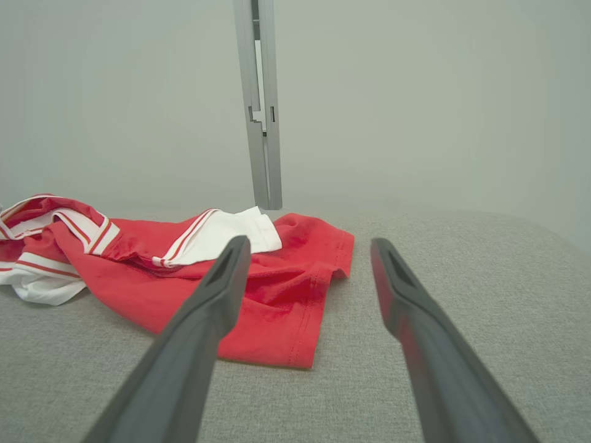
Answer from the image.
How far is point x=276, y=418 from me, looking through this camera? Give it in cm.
20.3 cm.
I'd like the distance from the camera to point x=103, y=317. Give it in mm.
281 mm.
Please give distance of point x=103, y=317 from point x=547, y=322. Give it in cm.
40.8 cm.
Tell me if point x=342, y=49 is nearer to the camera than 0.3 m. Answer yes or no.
No.
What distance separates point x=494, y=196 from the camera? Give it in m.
0.768 m.
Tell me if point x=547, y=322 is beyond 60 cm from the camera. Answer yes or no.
No.
